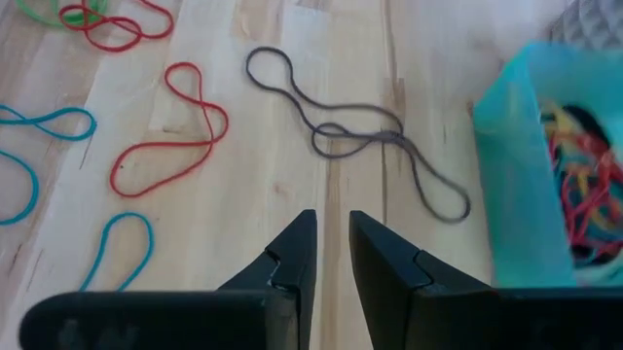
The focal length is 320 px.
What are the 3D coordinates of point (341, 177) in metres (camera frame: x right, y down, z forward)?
(0.023, 0.003, 0.236)

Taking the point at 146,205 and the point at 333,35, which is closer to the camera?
the point at 146,205

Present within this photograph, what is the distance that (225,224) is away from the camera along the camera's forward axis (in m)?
0.212

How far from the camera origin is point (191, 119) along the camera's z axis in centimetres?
23.3

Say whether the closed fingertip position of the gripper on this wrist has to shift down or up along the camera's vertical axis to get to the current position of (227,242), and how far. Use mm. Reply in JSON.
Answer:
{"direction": "down", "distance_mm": 27}

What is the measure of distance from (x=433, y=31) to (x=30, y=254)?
1.179 ft

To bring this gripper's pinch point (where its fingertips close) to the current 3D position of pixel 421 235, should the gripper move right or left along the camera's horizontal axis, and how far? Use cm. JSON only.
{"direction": "right", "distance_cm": 7.1}

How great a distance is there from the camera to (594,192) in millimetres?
224

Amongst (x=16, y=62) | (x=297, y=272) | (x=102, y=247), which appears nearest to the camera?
(x=297, y=272)

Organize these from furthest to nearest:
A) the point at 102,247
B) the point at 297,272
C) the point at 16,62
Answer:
the point at 16,62, the point at 102,247, the point at 297,272

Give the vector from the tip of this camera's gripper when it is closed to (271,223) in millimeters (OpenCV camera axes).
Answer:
(-37, 15, 108)

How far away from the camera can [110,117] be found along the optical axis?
22.4 centimetres

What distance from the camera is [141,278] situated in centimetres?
19.2

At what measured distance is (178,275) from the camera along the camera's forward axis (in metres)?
0.196

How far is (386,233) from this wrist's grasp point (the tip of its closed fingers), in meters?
0.026

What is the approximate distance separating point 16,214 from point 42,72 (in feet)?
0.343

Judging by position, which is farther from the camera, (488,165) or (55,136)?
(488,165)

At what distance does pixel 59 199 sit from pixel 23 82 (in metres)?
0.095

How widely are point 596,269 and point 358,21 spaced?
27.0cm

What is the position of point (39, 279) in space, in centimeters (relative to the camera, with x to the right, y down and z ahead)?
(-15.8, 6.2, 18.3)

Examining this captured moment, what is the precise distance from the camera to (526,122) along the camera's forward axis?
20.7cm

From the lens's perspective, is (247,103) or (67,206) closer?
(67,206)

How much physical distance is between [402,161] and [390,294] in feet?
0.627

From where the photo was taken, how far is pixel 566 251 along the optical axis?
0.170 metres

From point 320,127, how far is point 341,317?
13.6 centimetres

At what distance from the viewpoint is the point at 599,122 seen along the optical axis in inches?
10.76

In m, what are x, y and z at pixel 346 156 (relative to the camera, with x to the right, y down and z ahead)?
(0.027, -0.013, 0.243)
